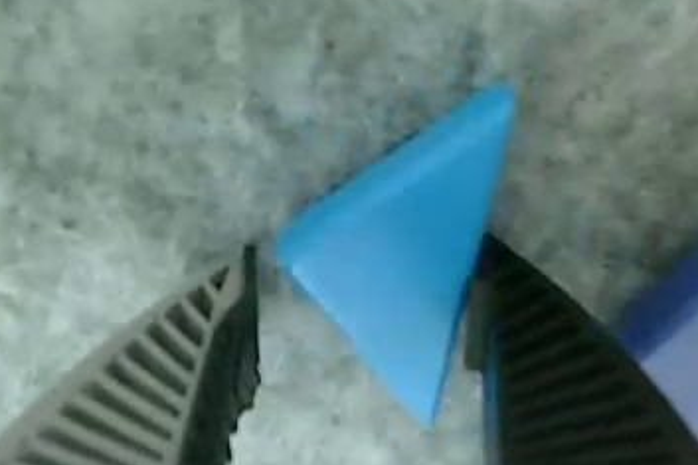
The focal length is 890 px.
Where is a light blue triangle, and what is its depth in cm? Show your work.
Location: (384, 252)
Endpoints: (303, 213), (476, 258)
Size in the image = √((476 - 303)² + (258 - 213)²) = 179 px
Real size ≈ 2.2 cm
Depth = focal length · real size / size in the image = 890 · 2.2 / 179 = 10.9 cm
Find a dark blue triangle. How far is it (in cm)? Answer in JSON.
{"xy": [697, 331], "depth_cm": 11.3}
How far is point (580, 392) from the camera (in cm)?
9.5
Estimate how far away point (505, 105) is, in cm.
10.4
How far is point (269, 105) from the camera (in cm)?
10.8
